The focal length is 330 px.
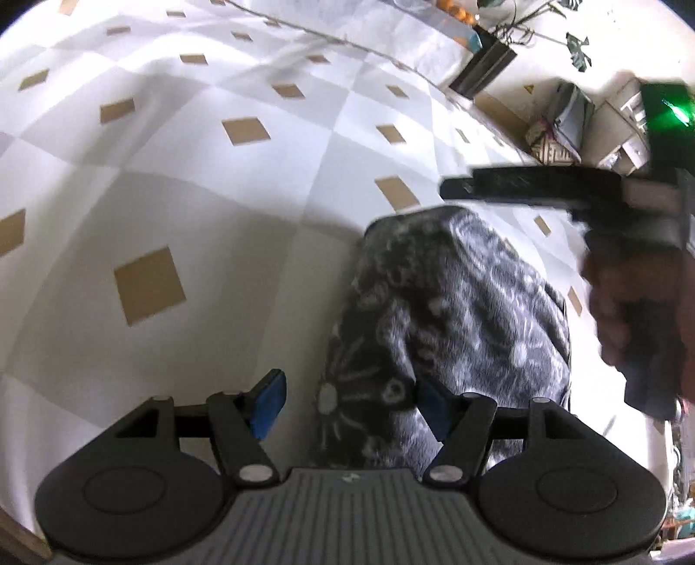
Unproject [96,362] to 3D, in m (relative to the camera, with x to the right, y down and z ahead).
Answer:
(-0.149, 0.034, 0.147)

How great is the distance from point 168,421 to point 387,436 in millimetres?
108

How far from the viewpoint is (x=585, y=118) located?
1.377 m

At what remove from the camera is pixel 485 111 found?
1.605m

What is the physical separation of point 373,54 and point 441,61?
0.865 m

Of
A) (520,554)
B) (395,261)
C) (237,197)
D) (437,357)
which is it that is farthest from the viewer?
(237,197)

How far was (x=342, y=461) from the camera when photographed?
0.496 ft

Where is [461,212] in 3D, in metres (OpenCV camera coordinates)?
(0.086, -0.071, 0.235)

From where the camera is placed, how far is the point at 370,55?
60.8cm

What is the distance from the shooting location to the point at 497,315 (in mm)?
209

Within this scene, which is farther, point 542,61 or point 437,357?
point 542,61

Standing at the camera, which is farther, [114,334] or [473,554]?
[114,334]

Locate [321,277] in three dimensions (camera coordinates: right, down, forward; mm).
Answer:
(-22, -20, 243)

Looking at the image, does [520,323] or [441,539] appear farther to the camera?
[520,323]

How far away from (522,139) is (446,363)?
205.2cm

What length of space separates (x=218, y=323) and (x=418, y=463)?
0.143 metres

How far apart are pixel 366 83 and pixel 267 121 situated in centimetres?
32.1

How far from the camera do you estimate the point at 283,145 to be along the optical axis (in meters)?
0.292

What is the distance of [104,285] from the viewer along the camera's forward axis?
6.56 inches

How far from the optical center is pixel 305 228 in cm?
25.7

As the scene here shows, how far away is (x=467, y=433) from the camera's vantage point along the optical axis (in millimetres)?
76

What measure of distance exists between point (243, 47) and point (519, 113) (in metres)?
1.851

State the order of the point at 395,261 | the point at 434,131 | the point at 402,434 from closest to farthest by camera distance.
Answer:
the point at 402,434 < the point at 395,261 < the point at 434,131
